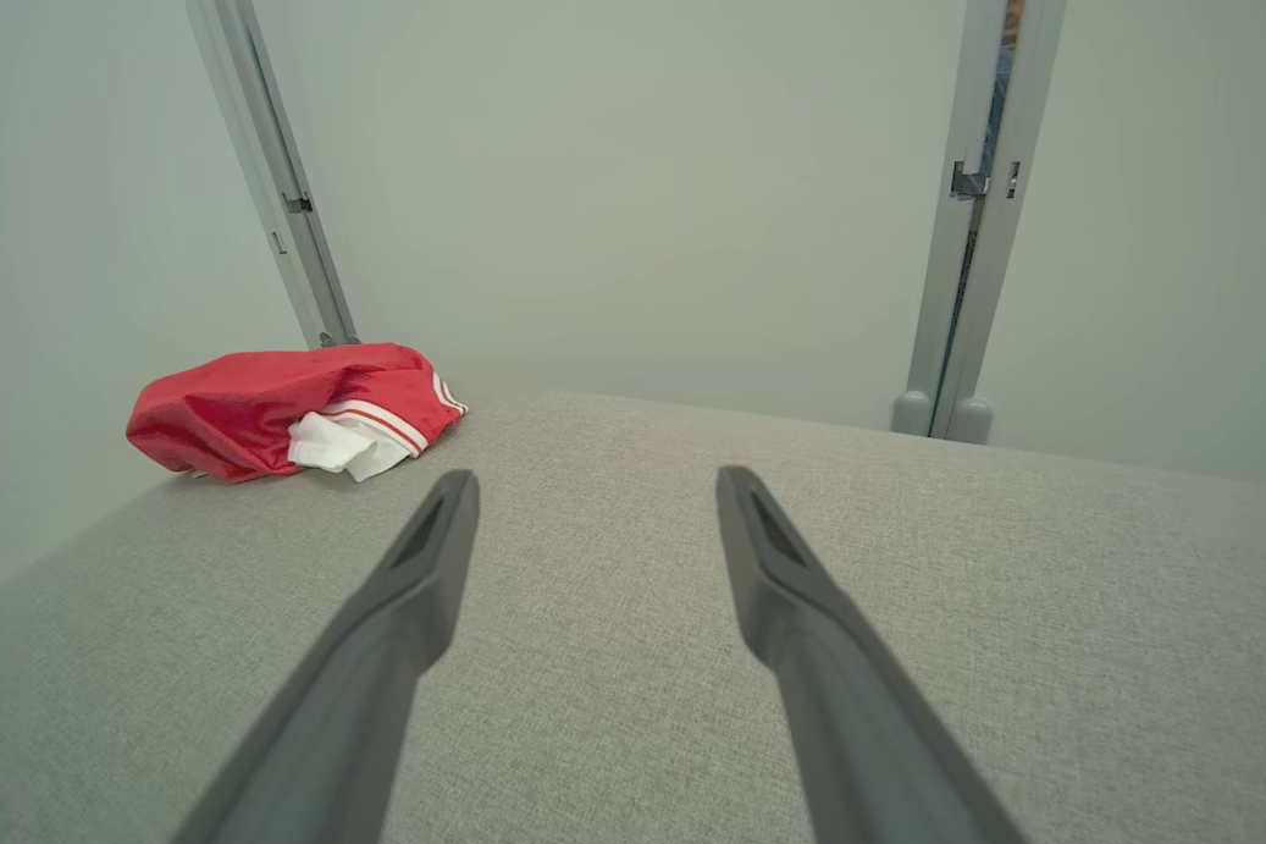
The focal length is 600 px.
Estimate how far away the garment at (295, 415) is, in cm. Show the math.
Real size ≈ 25.7 cm
Edges: (128, 426), (460, 405)
Size in pixels = √((460 - 128)² + (426 - 405)²) = 333 px
Distance from the camera = focal length · real size / size in pixels = 600 · 25.7 / 333 = 46.3 cm
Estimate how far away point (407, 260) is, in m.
1.029
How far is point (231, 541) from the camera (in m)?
0.421
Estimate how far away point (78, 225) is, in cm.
72.6
